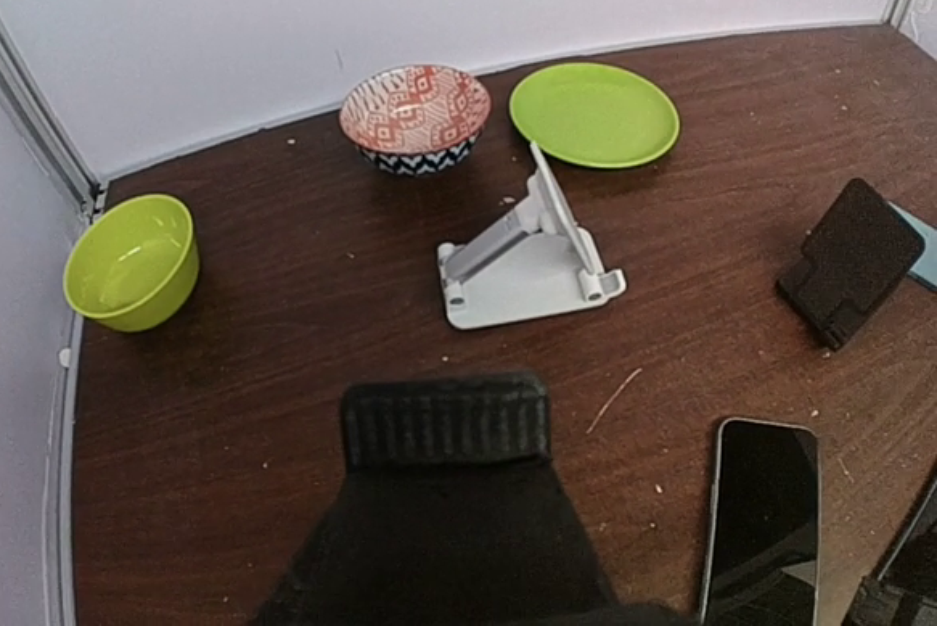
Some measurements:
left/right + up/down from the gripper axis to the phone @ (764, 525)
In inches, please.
Right by 7.2 in, down by 5.9 in.
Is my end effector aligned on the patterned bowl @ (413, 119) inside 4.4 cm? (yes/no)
Yes.
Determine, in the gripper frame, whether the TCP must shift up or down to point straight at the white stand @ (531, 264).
Down.
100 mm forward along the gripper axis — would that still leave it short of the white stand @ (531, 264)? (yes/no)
Yes.
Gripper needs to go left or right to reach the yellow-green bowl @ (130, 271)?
Left.
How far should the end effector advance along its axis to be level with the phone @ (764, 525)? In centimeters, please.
9.5 cm.
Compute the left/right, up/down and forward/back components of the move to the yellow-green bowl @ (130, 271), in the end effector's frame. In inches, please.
Left by 9.9 in, down by 3.3 in, forward by 11.2 in.
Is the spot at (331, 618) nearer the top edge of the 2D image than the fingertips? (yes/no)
No.
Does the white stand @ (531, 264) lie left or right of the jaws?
Right.
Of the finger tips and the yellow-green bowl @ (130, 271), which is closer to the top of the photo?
The yellow-green bowl @ (130, 271).
